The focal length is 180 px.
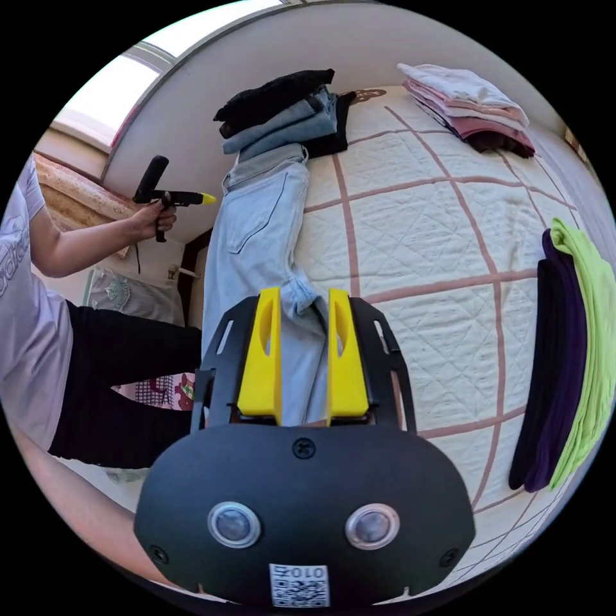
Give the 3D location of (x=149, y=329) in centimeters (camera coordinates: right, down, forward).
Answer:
(-46.2, 4.1, 40.3)

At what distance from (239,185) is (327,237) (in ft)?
0.866

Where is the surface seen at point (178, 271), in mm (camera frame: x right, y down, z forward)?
(-1202, -409, 1386)

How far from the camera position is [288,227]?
9.91 inches

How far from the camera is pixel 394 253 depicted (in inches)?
8.68

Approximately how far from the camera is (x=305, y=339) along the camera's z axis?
232 millimetres

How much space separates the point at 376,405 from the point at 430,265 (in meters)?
0.214

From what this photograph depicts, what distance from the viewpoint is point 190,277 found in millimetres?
1568

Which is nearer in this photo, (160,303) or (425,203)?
(425,203)

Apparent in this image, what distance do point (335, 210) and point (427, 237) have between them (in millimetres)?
153

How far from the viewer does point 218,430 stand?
48mm

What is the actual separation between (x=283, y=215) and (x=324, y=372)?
24.0 centimetres

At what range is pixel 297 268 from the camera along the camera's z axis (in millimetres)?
266

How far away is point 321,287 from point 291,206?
5.62 inches

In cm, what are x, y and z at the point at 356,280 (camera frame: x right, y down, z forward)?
(6.6, -4.8, 23.6)

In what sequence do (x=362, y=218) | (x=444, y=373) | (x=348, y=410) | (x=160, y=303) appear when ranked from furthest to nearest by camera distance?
(x=160, y=303), (x=362, y=218), (x=444, y=373), (x=348, y=410)

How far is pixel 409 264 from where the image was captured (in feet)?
0.688

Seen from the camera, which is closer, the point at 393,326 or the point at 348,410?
the point at 348,410

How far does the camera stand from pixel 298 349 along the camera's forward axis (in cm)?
23.4

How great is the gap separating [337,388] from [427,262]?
0.219 meters

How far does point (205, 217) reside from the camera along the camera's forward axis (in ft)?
4.019

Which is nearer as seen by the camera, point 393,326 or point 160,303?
point 393,326

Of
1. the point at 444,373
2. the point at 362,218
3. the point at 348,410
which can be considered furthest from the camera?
the point at 362,218
